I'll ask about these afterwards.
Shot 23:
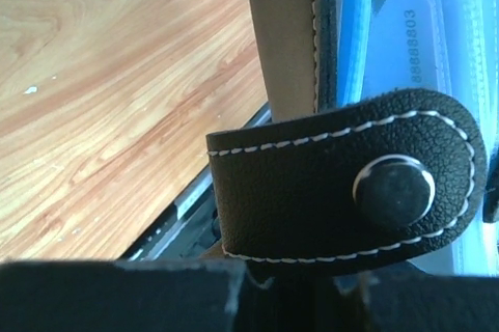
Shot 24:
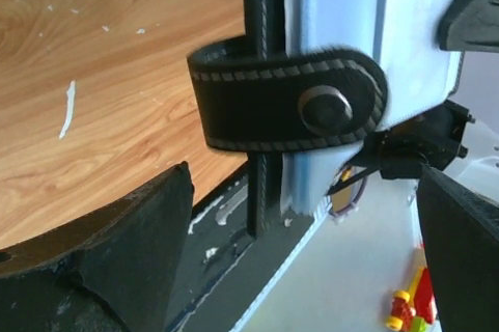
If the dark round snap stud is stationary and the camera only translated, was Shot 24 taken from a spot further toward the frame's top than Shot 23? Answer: No.
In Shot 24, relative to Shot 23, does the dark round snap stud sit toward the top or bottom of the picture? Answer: Top.
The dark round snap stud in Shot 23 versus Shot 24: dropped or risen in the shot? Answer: Dropped.
